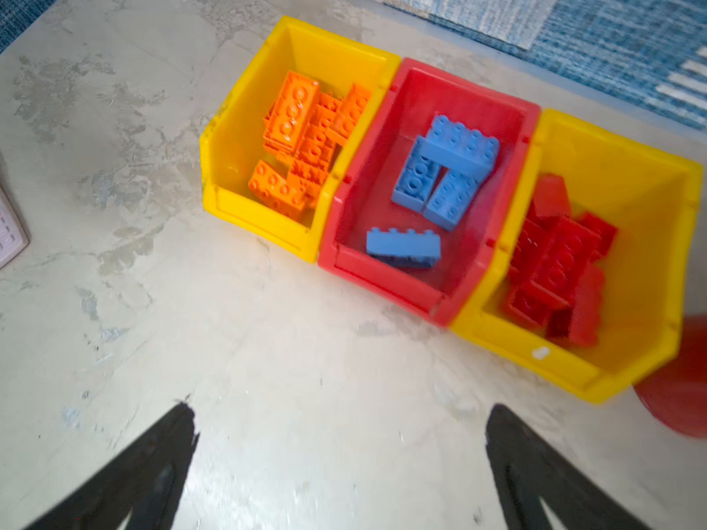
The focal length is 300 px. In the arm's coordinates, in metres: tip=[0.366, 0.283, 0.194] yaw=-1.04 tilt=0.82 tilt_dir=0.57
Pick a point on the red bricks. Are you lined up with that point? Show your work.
Red bricks: at (558, 270)
Where the gripper would land if it went straight down: (346, 398)
Gap right in the picture ~ 0.169 m
Gap up in the picture ~ 0.088 m
Picture right, in the arm's axes = (cos(yaw), sin(yaw)) = (cos(-1.04), sin(-1.04)) = (0.506, -0.862)
Picture up, in the arm's axes = (-sin(yaw), cos(yaw)) = (0.862, 0.506)
Move = gap right * picture right + gap up * picture up = 0.169 * (0.506, -0.862) + 0.088 * (0.862, 0.506) = (0.161, -0.101) m
Goal = tip + move = (0.366, 0.283) + (0.161, -0.101) = (0.527, 0.182) m
Distance to move = sqrt(0.161**2 + (-0.101)**2) = 0.190 m
Lined up (within 0.02 m)? 0.190 >= 0.02, so no
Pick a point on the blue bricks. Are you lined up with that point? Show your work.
Blue bricks: at (463, 155)
Where the gripper would land if it went straight down: (346, 398)
Gap right in the picture ~ 0.109 m
Gap up in the picture ~ 0.189 m
Picture right, in the arm's axes = (cos(yaw), sin(yaw)) = (cos(-1.04), sin(-1.04)) = (0.506, -0.862)
Picture up, in the arm's axes = (-sin(yaw), cos(yaw)) = (0.862, 0.506)
Move = gap right * picture right + gap up * picture up = 0.109 * (0.506, -0.862) + 0.189 * (0.862, 0.506) = (0.218, 0.002) m
Goal = tip + move = (0.366, 0.283) + (0.218, 0.002) = (0.584, 0.285) m
Distance to move = sqrt(0.218**2 + 0.002**2) = 0.218 m
Lined up (within 0.02 m)? 0.218 >= 0.02, so no
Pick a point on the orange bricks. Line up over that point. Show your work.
Orange bricks: at (306, 147)
Where the gripper would land if it went straight down: (346, 398)
Gap right in the picture ~ -0.033 m
Gap up in the picture ~ 0.208 m
Picture right, in the arm's axes = (cos(yaw), sin(yaw)) = (cos(-1.04), sin(-1.04)) = (0.506, -0.862)
Picture up, in the arm's axes = (-sin(yaw), cos(yaw)) = (0.862, 0.506)
Move = gap right * picture right + gap up * picture up = -0.033 * (0.506, -0.862) + 0.208 * (0.862, 0.506) = (0.163, 0.134) m
Goal = tip + move = (0.366, 0.283) + (0.163, 0.134) = (0.529, 0.417) m
Distance to move = sqrt(0.163**2 + 0.134**2) = 0.211 m
Lined up before the move (within 0.02 m)? 0.211 >= 0.02, so no
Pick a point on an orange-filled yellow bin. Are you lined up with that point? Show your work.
Orange-filled yellow bin: at (237, 133)
Where the gripper would land if it went straight down: (346, 398)
Gap right in the picture ~ -0.095 m
Gap up in the picture ~ 0.211 m
Picture right, in the arm's axes = (cos(yaw), sin(yaw)) = (cos(-1.04), sin(-1.04)) = (0.506, -0.862)
Picture up, in the arm's axes = (-sin(yaw), cos(yaw)) = (0.862, 0.506)
Move = gap right * picture right + gap up * picture up = -0.095 * (0.506, -0.862) + 0.211 * (0.862, 0.506) = (0.134, 0.189) m
Goal = tip + move = (0.366, 0.283) + (0.134, 0.189) = (0.500, 0.472) m
Distance to move = sqrt(0.134**2 + 0.189**2) = 0.232 m
Lined up (within 0.02 m)? 0.232 >= 0.02, so no
